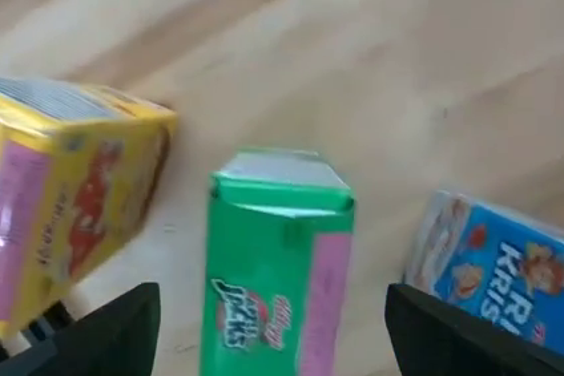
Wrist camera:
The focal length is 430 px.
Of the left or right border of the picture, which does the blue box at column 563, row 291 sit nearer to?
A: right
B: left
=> A
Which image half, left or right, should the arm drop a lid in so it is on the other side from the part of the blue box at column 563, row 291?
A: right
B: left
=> B
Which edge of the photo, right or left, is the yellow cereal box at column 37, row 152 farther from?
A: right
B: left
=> A
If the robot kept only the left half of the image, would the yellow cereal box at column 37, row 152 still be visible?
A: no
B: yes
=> B
